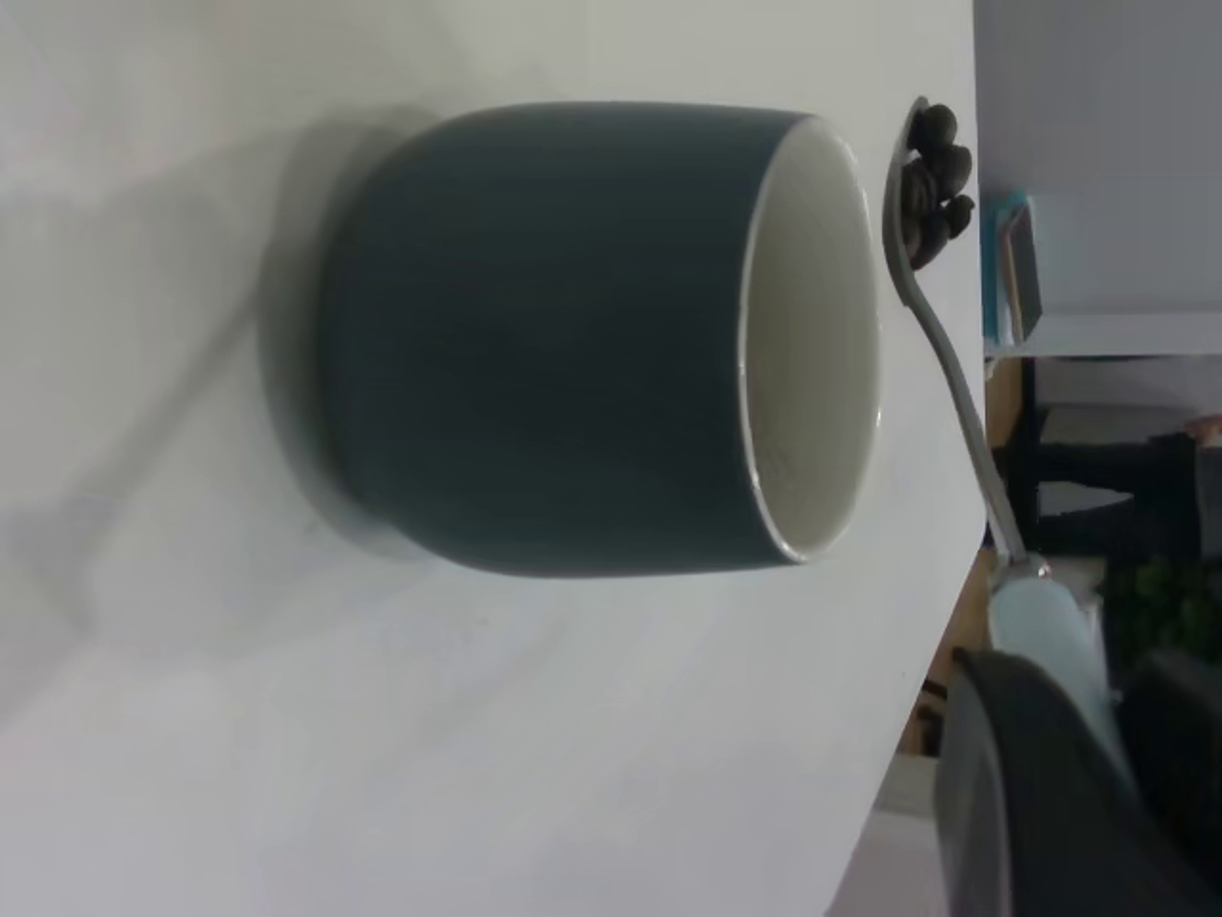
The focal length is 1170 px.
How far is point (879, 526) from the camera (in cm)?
59.8
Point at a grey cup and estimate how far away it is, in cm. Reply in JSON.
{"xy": [556, 337], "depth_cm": 19.4}
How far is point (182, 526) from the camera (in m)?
0.20
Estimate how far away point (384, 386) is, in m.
0.21
